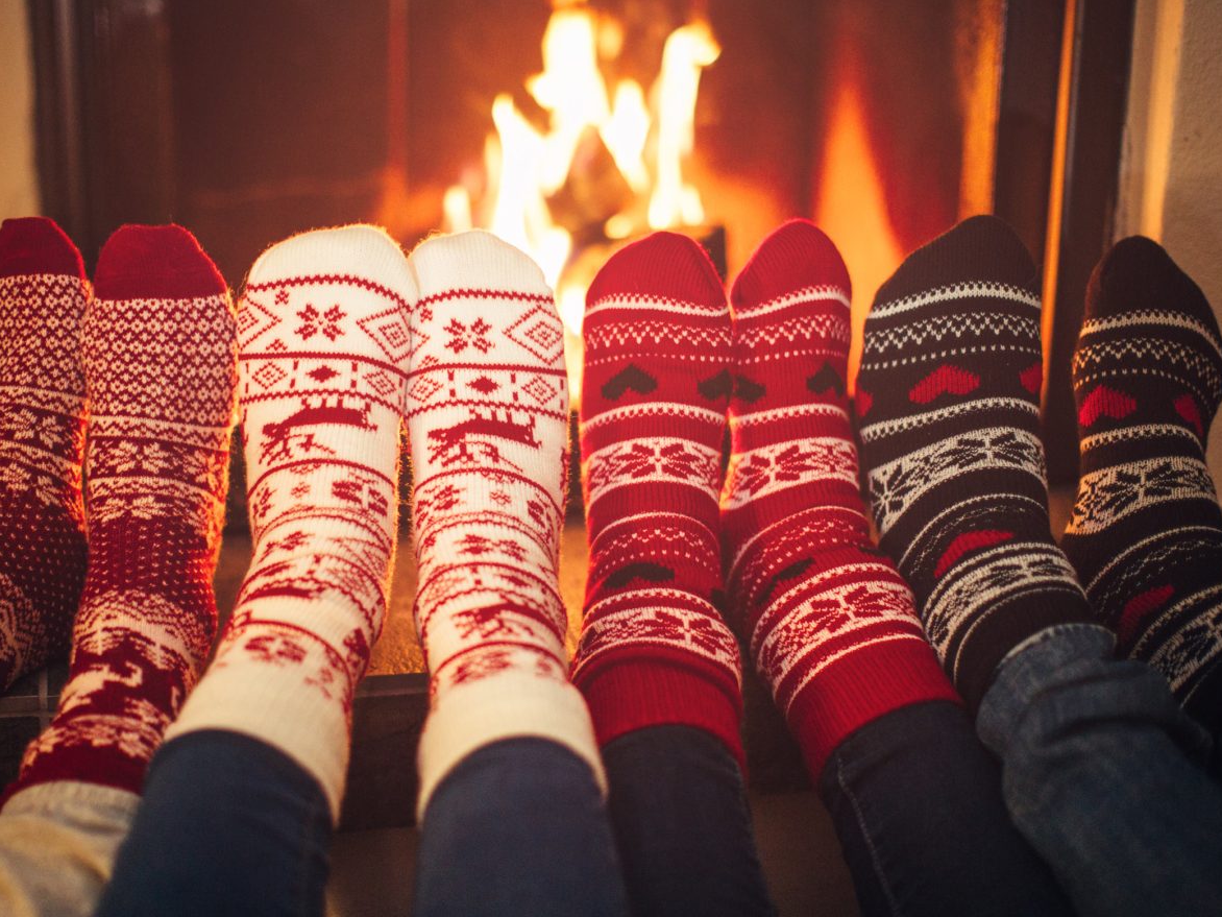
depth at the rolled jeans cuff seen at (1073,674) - 22 inches
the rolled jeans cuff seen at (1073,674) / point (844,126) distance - 26 inches
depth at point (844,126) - 42 inches
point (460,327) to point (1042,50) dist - 19 inches
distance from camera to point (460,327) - 32 inches
